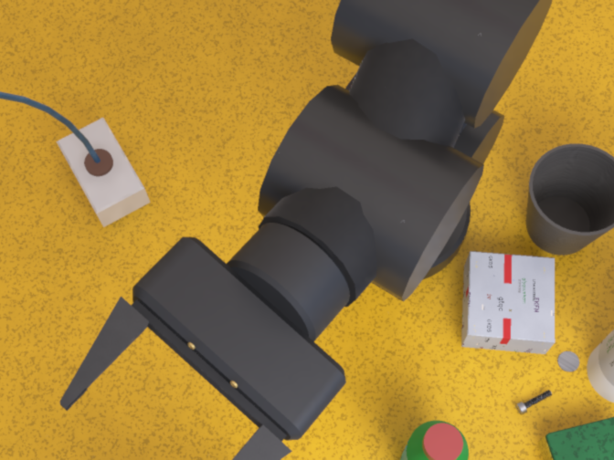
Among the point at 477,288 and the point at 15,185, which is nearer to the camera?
the point at 477,288

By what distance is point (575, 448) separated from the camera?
822 millimetres

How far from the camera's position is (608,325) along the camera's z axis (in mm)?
902

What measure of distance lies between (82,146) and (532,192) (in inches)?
17.09

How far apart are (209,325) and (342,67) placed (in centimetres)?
51.0

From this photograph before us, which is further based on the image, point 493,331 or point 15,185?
point 15,185

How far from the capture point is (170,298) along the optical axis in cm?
56.7

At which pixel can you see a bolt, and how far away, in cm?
(532, 402), 86.7 cm

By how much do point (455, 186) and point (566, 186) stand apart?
380mm

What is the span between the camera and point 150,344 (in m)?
0.900

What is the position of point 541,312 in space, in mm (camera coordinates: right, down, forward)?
(210, 74, 864)

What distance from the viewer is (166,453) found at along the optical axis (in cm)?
86.1

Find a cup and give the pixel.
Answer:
[576,197]

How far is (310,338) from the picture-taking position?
0.587m

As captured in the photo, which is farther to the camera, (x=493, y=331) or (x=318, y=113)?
(x=493, y=331)

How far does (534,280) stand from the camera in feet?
2.873

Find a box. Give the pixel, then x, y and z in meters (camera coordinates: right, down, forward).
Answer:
[508,302], at (0.181, 0.066, 0.868)

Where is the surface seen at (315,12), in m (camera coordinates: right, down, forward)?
(0.009, -0.238, 1.040)

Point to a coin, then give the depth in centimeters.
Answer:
(568, 361), 88.7 centimeters

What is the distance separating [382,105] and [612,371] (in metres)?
0.359

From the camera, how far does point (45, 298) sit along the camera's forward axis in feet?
3.016
